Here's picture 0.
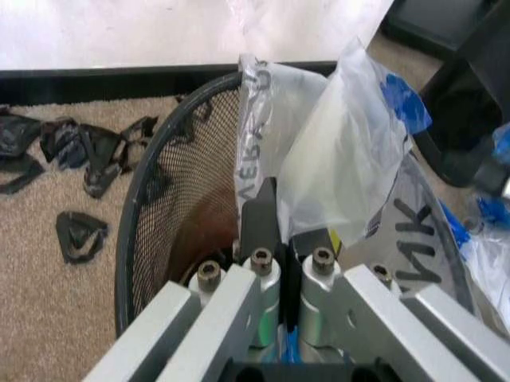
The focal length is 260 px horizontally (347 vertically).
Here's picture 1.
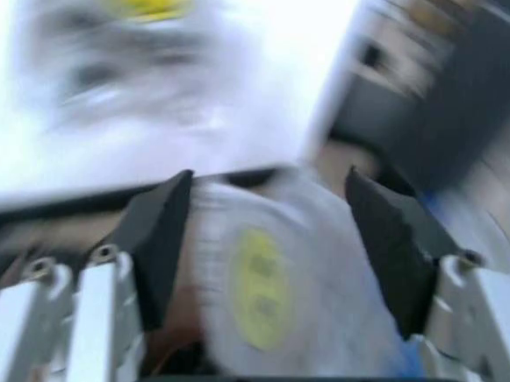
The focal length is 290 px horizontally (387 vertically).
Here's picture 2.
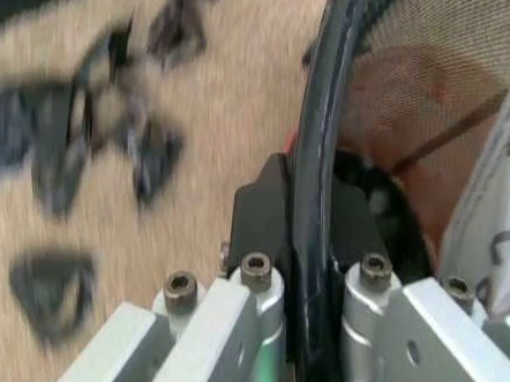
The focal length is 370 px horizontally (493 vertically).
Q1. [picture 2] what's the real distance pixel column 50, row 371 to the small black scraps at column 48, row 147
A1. about 143 mm

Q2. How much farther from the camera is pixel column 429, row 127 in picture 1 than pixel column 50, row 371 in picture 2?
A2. 347 mm

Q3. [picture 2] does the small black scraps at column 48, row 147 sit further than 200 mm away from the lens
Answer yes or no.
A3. yes

